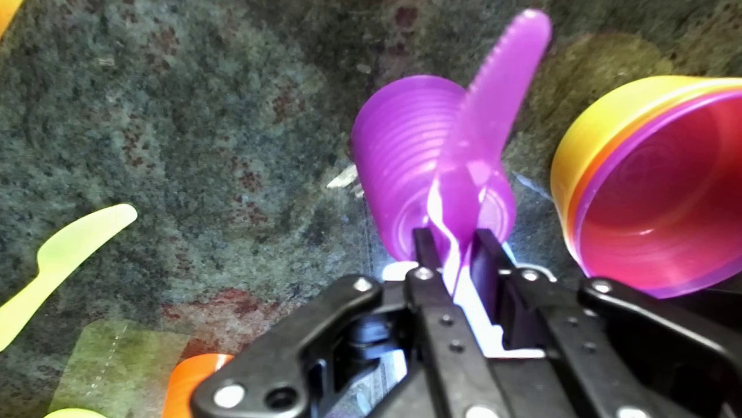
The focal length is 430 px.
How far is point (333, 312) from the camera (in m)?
0.107
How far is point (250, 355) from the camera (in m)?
0.093
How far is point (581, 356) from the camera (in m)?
0.086
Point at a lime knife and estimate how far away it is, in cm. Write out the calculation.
Location: (71, 245)
Edge pixels: (38, 251), (65, 278)
Size in pixels = √((65 - 38)² + (278 - 251)²) = 38 px
Real size ≈ 2.3 cm
Distance = focal length × real size / size in pixels = 430 × 2.3 / 38 = 26.0 cm
